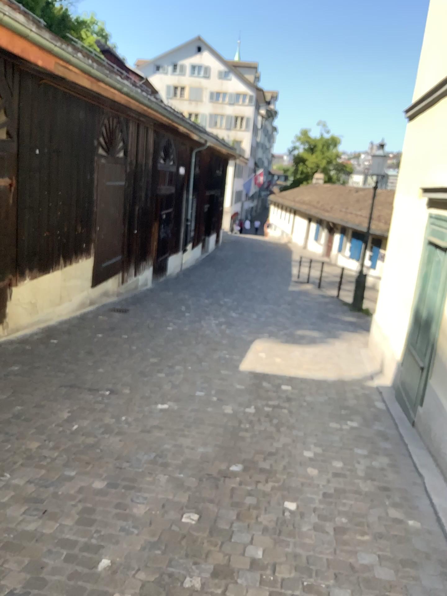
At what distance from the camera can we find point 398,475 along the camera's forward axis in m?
3.50

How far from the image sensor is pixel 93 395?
4613mm

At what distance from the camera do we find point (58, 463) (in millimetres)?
3248

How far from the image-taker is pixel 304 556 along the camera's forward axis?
2.47 m

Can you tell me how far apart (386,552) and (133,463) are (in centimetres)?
164

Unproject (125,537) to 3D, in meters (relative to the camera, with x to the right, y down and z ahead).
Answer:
(-0.49, 1.21, 2.50)

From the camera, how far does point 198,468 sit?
11.0ft

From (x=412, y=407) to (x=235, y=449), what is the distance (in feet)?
5.95

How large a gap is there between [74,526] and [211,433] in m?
1.60

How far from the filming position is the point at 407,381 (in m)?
4.80

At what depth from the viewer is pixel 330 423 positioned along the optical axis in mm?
4410

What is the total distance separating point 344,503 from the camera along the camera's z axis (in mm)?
3055

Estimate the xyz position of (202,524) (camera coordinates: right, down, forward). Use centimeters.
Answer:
(-12, 122, 269)

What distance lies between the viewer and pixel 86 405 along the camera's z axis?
4.36m

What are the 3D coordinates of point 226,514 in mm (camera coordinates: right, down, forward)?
(8, 1218, 2799)
